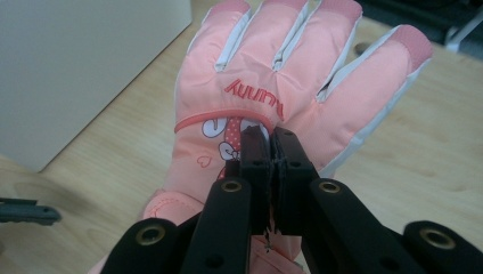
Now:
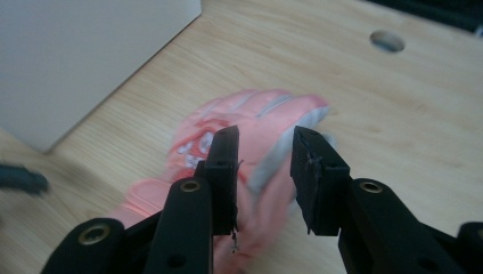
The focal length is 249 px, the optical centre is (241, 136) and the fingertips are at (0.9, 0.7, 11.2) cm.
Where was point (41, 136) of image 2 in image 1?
[37, 152]
